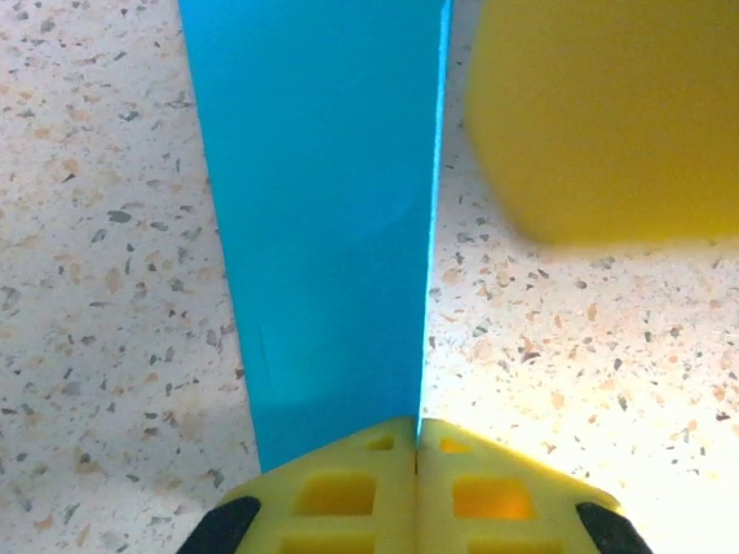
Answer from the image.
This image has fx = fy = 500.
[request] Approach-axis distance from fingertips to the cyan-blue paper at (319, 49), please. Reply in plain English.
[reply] 59 millimetres more.
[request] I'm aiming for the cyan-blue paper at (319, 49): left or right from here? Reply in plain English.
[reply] Left, no doubt.
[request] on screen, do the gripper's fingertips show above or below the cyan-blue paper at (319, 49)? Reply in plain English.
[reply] In the frame, the gripper's fingertips are below the cyan-blue paper at (319, 49).
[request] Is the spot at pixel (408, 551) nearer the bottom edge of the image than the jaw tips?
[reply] Yes.
